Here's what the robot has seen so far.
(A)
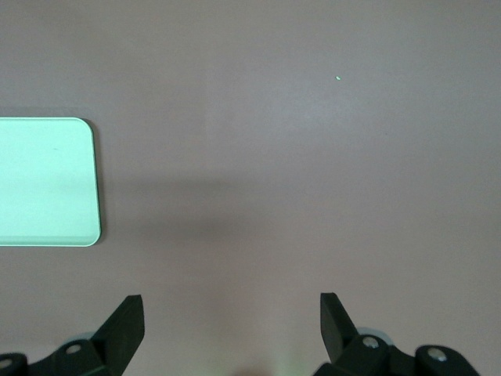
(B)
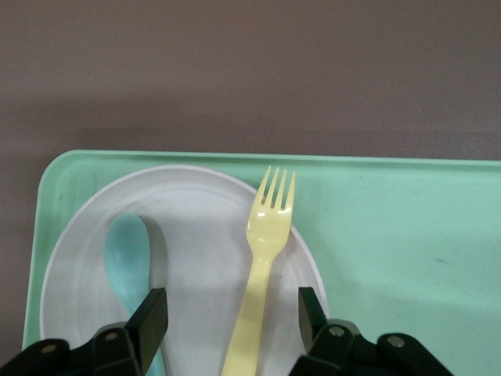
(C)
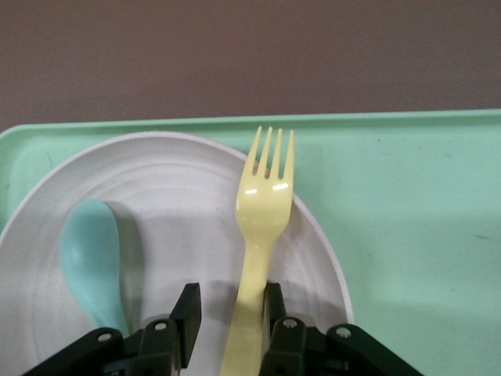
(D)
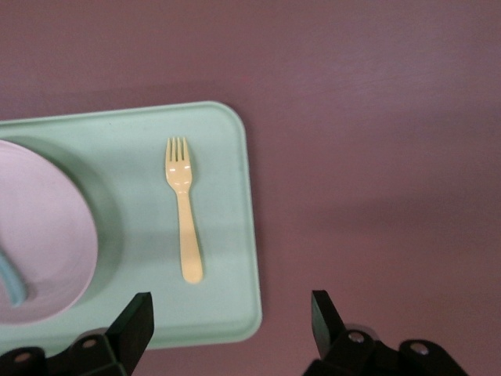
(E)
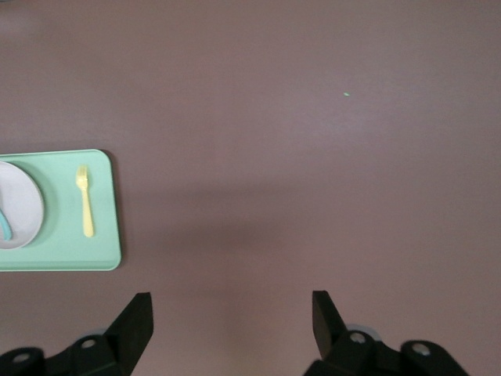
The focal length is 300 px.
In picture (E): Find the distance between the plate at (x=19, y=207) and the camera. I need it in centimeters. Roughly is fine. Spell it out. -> sixty-seven centimetres
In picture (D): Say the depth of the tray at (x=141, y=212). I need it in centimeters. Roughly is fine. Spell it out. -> thirty-two centimetres
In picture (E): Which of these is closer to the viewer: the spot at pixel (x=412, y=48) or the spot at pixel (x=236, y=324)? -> the spot at pixel (x=412, y=48)
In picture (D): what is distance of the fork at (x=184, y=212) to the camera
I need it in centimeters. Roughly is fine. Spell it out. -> thirty-one centimetres
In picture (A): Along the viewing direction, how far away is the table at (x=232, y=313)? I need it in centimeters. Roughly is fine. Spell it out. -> sixty-six centimetres
